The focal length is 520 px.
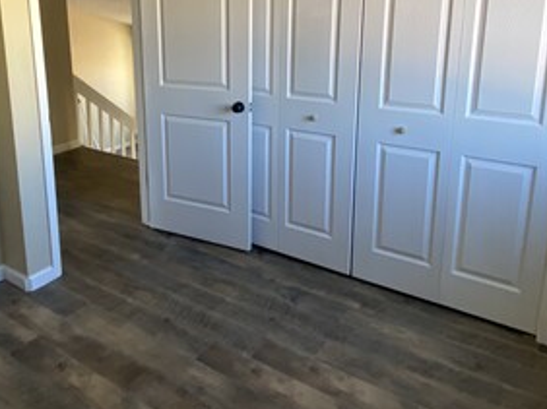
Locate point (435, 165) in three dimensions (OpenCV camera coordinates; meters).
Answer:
(0.72, -0.20, 2.47)

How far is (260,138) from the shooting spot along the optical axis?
2913 millimetres

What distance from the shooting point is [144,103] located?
3.07 m

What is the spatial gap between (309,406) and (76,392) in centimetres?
88

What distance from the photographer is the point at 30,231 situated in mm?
2577

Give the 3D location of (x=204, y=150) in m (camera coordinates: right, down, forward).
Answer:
(-0.43, -0.34, 3.02)

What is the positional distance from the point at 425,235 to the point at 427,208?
14 centimetres

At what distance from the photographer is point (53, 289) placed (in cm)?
271

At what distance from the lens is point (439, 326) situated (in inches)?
101

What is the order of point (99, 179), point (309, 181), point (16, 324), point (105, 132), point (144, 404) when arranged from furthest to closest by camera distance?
point (105, 132) > point (99, 179) > point (309, 181) > point (16, 324) > point (144, 404)

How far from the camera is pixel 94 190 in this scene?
4.01m

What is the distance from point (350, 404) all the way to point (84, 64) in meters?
5.55

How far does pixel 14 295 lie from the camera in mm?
2643

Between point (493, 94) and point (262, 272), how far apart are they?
58.2 inches

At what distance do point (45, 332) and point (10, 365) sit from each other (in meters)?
0.23

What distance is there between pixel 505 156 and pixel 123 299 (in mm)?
1907

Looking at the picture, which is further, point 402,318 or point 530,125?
point 402,318

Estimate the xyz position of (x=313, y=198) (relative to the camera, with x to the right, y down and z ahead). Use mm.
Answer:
(195, -59, 2883)

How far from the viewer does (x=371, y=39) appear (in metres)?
2.40

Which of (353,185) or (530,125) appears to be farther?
(353,185)

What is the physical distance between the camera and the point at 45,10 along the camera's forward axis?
4401mm

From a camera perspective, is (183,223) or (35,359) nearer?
(35,359)

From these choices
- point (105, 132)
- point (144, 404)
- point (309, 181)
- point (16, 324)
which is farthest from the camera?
point (105, 132)
